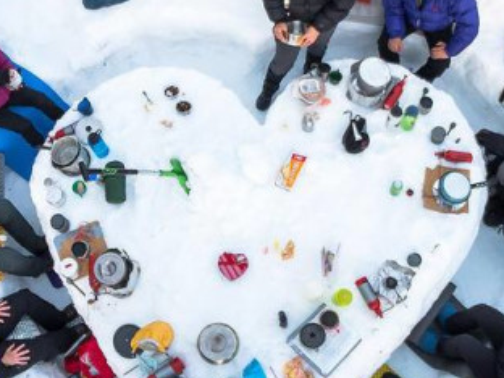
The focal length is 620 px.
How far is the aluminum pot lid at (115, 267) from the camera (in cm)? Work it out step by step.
Endpoints: (92, 269), (133, 269)
True size ~ 32.5 cm
Size in the image = 133 - 92 = 41 px
Distance from the camera = focal length * true size / size in the image = 620 * 32.5 / 41 = 491.5 cm
